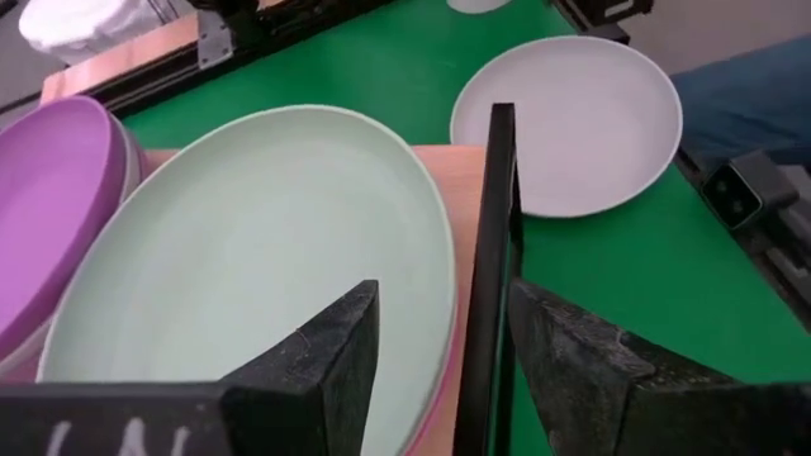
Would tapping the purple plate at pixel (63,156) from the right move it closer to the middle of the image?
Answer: no
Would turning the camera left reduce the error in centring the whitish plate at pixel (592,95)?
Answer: no
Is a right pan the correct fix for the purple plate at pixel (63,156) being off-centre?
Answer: no
